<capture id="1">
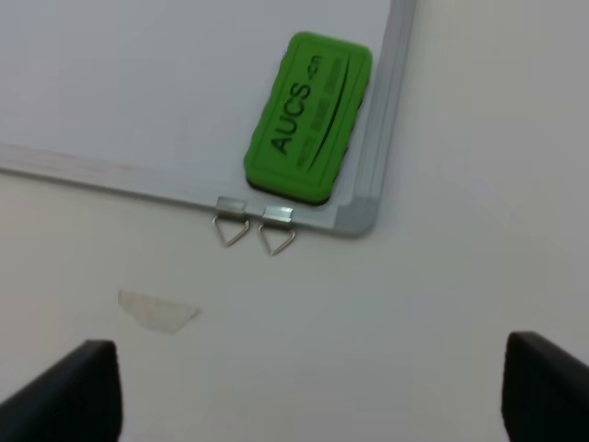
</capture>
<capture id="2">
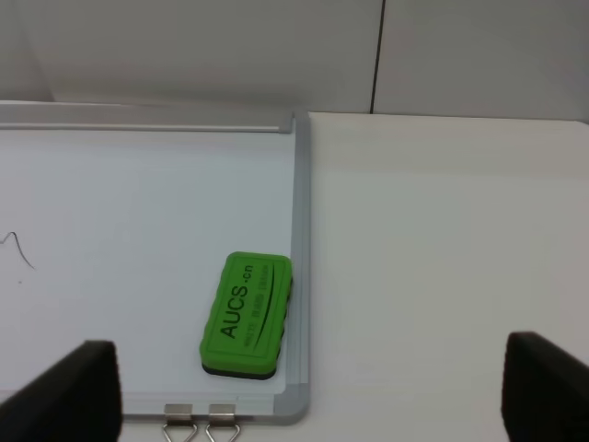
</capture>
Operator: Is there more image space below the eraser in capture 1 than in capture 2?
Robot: yes
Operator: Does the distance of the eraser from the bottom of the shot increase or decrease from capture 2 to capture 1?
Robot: increase
